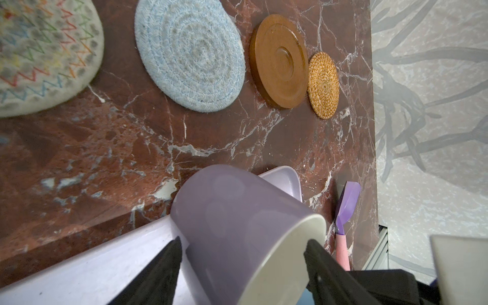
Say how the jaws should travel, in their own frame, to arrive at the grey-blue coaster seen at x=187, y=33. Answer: Left: 4.8 cm / up: 10.7 cm / forward: 11.9 cm
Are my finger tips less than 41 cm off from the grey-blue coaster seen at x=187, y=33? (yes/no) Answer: Yes
